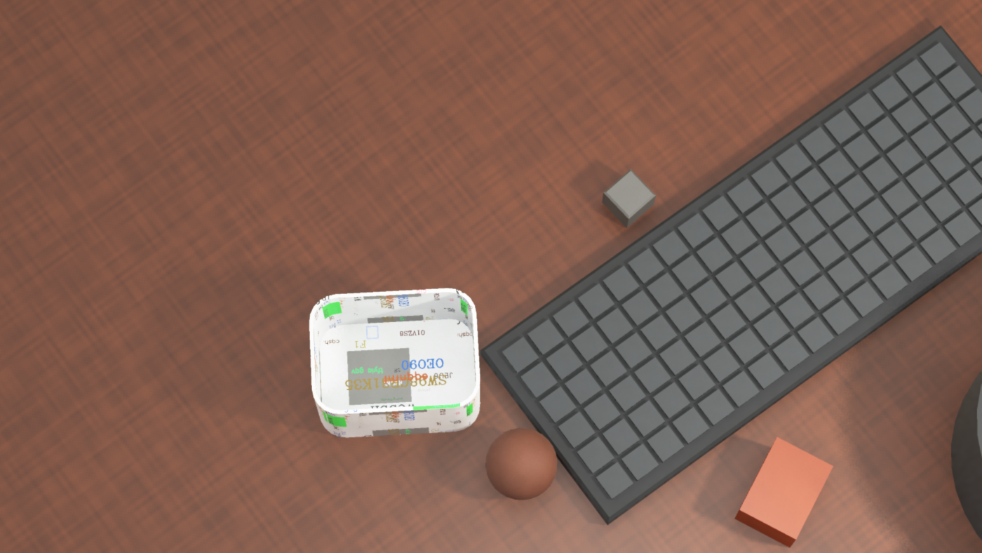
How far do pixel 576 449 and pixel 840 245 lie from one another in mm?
207

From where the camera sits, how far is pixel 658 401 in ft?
4.901

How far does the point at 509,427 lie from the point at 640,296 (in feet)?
0.368

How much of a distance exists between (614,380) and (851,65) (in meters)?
0.258

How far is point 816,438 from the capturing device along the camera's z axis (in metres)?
1.506

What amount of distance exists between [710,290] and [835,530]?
0.533ft

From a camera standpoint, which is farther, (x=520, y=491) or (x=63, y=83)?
(x=63, y=83)

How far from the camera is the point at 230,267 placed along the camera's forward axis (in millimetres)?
1533

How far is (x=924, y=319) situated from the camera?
1526 mm

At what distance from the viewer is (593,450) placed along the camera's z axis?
1486mm

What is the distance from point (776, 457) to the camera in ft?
4.827

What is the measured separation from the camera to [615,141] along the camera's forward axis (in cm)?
155.5

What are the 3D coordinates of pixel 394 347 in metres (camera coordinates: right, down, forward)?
(-0.059, 0.043, 1.517)

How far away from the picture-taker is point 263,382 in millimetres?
1514

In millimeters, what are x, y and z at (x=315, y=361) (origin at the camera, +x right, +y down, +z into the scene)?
(-103, 50, 1465)
